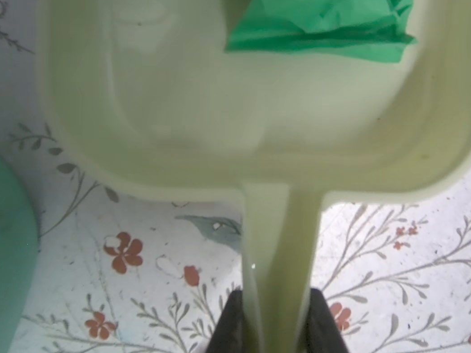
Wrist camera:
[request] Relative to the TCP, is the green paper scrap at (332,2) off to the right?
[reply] yes
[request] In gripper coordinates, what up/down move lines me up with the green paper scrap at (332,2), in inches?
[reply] 3.2 in up
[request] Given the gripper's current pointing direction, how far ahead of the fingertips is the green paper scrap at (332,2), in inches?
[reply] 1.2 in
